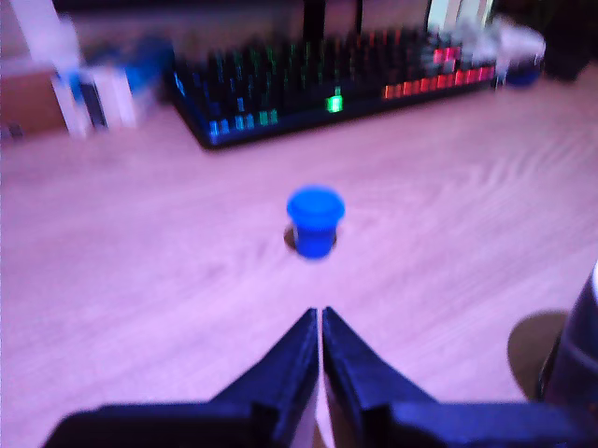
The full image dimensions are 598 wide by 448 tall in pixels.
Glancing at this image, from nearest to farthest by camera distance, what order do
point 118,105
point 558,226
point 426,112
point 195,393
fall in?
point 195,393 → point 558,226 → point 118,105 → point 426,112

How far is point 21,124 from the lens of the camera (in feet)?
1.255

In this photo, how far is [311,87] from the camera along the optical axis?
40.8 centimetres

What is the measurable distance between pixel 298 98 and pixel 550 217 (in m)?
0.235

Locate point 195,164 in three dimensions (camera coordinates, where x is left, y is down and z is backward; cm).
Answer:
(9.3, -5.5, -36.8)

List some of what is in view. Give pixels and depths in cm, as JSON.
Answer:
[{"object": "pinkish wood table", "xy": [141, 262], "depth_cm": 27.6}, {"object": "single blue coffee capsule", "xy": [315, 219], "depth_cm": 25.2}]

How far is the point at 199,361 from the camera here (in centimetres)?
22.1

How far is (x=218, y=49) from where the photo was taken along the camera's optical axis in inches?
19.57

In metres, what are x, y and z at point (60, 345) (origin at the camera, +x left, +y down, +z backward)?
(0.129, 0.063, -0.227)

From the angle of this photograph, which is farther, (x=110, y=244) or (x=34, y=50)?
(x=34, y=50)

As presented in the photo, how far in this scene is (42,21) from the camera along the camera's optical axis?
400 millimetres

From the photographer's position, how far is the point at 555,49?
21.13 inches

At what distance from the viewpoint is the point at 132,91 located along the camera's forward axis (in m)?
0.397

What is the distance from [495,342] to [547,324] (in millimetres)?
37

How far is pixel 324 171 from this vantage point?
0.366 meters

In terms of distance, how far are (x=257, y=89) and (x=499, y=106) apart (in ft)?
0.900

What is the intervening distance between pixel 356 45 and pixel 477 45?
0.524 feet

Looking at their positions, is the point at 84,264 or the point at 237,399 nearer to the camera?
the point at 237,399
